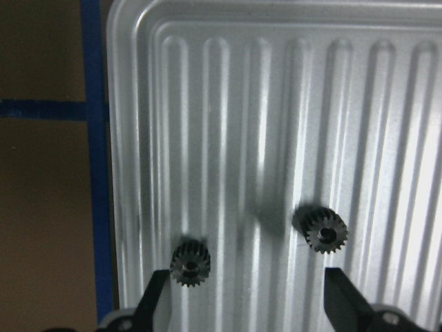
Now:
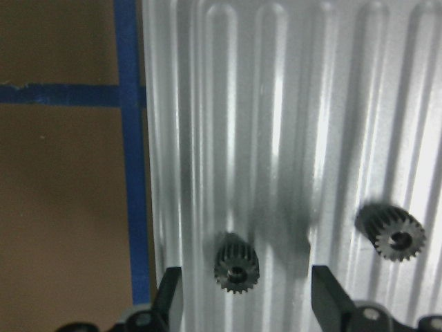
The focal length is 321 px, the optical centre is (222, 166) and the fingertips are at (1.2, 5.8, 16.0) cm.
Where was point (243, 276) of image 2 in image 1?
[195, 270]
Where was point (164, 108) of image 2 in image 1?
[125, 122]
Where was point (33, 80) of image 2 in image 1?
[6, 96]
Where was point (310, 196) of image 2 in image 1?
[253, 198]
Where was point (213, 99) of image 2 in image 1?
[169, 115]
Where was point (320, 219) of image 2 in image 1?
[263, 219]
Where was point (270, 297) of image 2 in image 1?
[222, 291]
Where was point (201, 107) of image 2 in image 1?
[158, 122]
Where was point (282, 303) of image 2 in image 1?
[233, 297]
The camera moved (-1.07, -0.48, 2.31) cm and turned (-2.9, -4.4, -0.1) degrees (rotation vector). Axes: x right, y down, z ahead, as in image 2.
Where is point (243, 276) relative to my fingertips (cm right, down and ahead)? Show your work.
Match in image 1: (195, 270)
Lens distortion: small
Without the rotation = (195, 270) rotated by (2.9, 4.4, 0.1) degrees = (220, 252)
Parallax in y = 252 - 276 = -24 px
Pixels from centre = 252 - 166 = 86 px
Depth = (focal length * move down - pixels from centre * move ahead) / parallax = (321 * (-0.48) - 86 * 2.31) / (-24) = (-154.08 - 198.66) / (-24) = -352.74 / (-24) = 14.7 cm
Right of the camera = (x - centre x) * depth / focal length = (243 - 222) * 14.7 / 321 = 1.0 cm
Down from the camera = (y - centre y) * depth / focal length = (276 - 166) * 14.7 / 321 = 5.0 cm
Offset = (right, down, depth) - fingertips = (1.0, 5.0, 14.7) - (1.2, 5.8, 16.0) = (-0.2, -0.8, -1.3) cm
Between the fingers? yes
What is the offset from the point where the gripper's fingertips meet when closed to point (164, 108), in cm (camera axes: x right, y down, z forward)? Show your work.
Match in image 1: (125, 122)
Lens distortion: small
Without the rotation = (125, 122) rotated by (2.9, 4.4, 0.1) degrees = (151, 106)
Parallax in x = 151 - 164 = -13 px
Pixels from centre = 151 - 222 = -71 px
Depth = (focal length * move right - pixels from centre * move ahead) / parallax = (321 * (-1.07) - (-71) * 2.31) / (-13) = (-343.47 - (-164.01)) / (-13) = -179.46 / (-13) = 13.8 cm
Right of the camera = (x - centre x) * depth / focal length = (164 - 222) * 13.8 / 321 = -2.5 cm
Down from the camera = (y - centre y) * depth / focal length = (108 - 166) * 13.8 / 321 = -2.5 cm
Offset = (right, down, depth) - fingertips = (-2.5, -2.5, 13.8) - (1.2, 5.8, 16.0) = (-3.7, -8.3, -2.2) cm
Between the fingers? no
